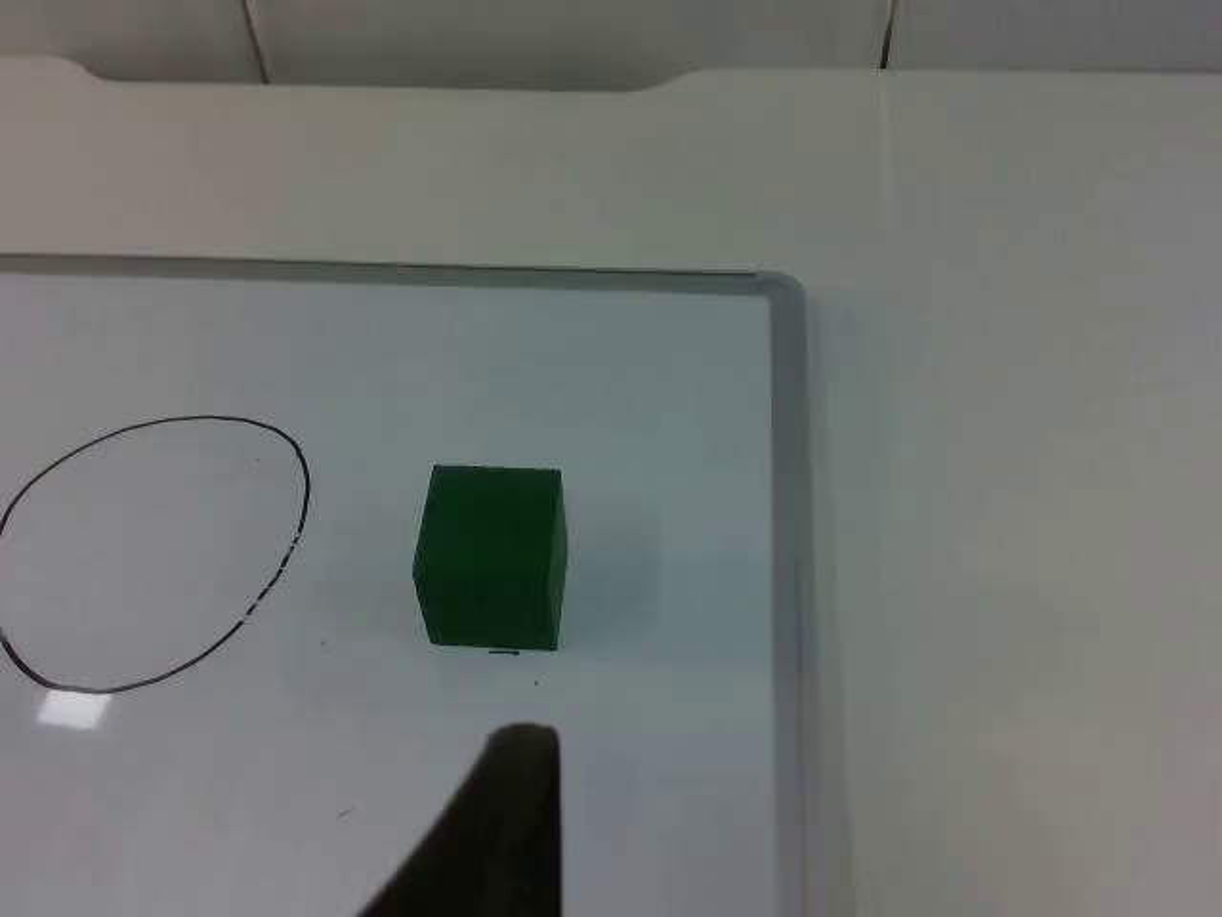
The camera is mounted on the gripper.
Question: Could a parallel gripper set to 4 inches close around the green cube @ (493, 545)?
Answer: Yes

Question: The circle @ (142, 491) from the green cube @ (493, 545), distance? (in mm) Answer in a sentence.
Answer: A string stretched from the circle @ (142, 491) to the green cube @ (493, 545) would measure 182 millimeters.

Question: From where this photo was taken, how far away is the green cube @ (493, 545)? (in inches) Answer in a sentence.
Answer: Looking through the camera, the green cube @ (493, 545) is about 15.8 inches away.

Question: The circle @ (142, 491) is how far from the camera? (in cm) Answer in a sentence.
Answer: The distance between the lens and the circle @ (142, 491) is 49.4 centimeters.

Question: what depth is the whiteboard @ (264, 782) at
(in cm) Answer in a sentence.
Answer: The camera sees the whiteboard @ (264, 782) at a depth of 40.3 centimeters.

